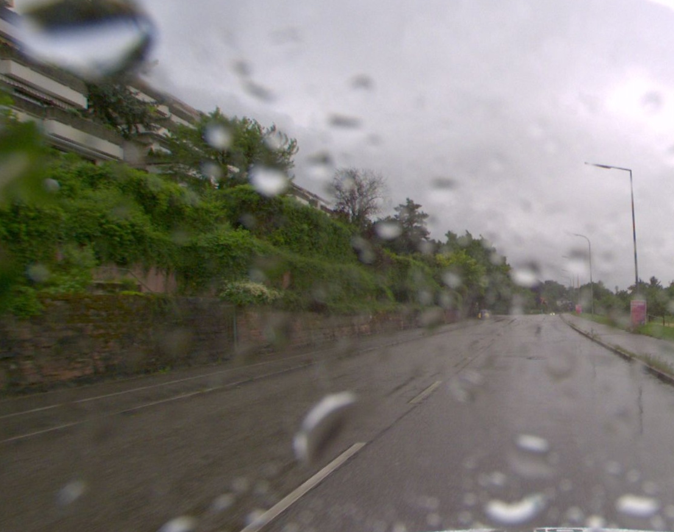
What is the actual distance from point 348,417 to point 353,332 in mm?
22549

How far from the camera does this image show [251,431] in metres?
8.25

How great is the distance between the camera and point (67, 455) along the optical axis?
7.77m

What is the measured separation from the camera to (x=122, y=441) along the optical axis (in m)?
8.57

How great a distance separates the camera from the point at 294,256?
27474 millimetres

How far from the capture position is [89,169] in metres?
21.0

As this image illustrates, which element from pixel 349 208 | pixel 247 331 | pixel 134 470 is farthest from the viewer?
pixel 349 208

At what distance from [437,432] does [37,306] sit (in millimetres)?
9253

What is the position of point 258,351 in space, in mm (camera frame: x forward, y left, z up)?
(21755, 2377, -2893)

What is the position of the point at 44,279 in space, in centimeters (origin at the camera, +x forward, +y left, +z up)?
(1511, 578, -35)

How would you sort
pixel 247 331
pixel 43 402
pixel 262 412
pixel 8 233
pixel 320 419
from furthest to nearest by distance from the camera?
1. pixel 247 331
2. pixel 8 233
3. pixel 43 402
4. pixel 262 412
5. pixel 320 419

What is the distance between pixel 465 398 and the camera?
32.0ft

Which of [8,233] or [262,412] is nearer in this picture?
[262,412]

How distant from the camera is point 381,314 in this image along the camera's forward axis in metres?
37.1

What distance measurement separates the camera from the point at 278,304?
23601mm

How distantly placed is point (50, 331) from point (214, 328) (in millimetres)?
6058

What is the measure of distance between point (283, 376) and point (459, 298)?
186ft

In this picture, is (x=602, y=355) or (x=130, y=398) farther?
(x=602, y=355)

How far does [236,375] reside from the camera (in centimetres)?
1593

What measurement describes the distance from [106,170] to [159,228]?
2.40 meters

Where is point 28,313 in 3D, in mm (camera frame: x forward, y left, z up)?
(13448, 5402, -948)

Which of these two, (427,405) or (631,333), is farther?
(631,333)

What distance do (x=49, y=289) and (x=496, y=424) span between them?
10808 millimetres
